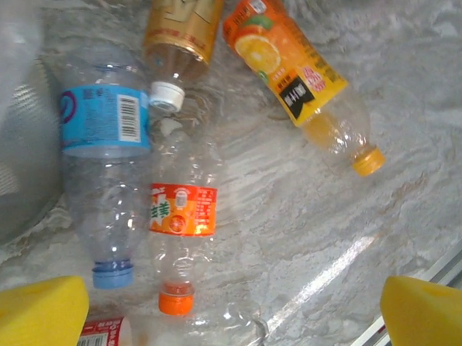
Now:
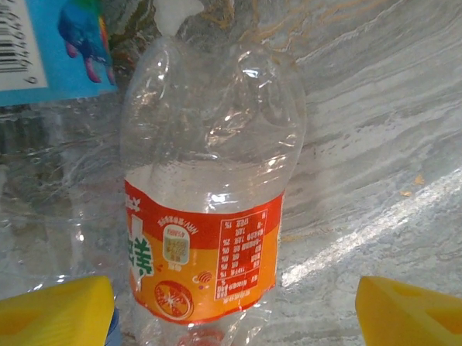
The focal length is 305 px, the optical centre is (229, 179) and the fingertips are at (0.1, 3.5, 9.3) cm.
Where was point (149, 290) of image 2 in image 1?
[166, 223]
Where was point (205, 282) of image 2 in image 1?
[191, 215]
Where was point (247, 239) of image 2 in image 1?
[206, 200]
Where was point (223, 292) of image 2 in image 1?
[196, 222]
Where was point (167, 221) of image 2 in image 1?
[178, 189]
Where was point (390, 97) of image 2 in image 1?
[255, 163]
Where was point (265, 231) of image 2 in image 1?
[211, 200]
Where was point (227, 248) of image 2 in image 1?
[199, 201]
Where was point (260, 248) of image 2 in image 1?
[210, 207]
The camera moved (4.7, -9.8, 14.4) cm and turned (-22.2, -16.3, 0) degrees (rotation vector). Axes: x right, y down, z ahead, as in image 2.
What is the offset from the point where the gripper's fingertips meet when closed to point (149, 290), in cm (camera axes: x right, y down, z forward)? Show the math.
Match in image 1: (166, 223)
Lens distortion: small
Without the rotation = (166, 223) rotated by (22.2, 16.3, 0) degrees = (254, 102)
Parallax in y = 102 - 290 = -188 px
Pixels from centre = 102 - 179 = -77 px
Depth = (focal length * move down - pixels from centre * move ahead) / parallax = (305 * (-9.8) - (-77) * 14.4) / (-188) = (-2989 - (-1108.8)) / (-188) = -1880.2 / (-188) = 10.0 cm
Right of the camera = (x - centre x) * depth / focal length = (149 - 229) * 10.0 / 305 = -2.6 cm
Down from the camera = (y - centre y) * depth / focal length = (290 - 179) * 10.0 / 305 = 3.6 cm
Offset = (right, down, depth) - fingertips = (-2.6, 3.6, 10.0) - (0.1, 3.5, 9.3) = (-2.7, 0.1, 0.7) cm
Between the fingers? maybe
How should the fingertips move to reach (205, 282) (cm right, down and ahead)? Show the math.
Match in image 1: (191, 215)
Lens distortion: small
Without the rotation = (191, 215) rotated by (22.2, 16.3, 0) degrees = (280, 94)
Parallax in y = 94 - 282 = -188 px
Pixels from centre = 94 - 179 = -85 px
Depth = (focal length * move down - pixels from centre * move ahead) / parallax = (305 * (-9.8) - (-85) * 14.4) / (-188) = (-2989 - (-1224)) / (-188) = -1765 / (-188) = 9.4 cm
Right of the camera = (x - centre x) * depth / focal length = (205 - 229) * 9.4 / 305 = -0.7 cm
Down from the camera = (y - centre y) * depth / focal length = (282 - 179) * 9.4 / 305 = 3.2 cm
Offset = (right, down, depth) - fingertips = (-0.7, 3.2, 9.4) - (0.1, 3.5, 9.3) = (-0.8, -0.3, 0.1) cm
Between the fingers? yes
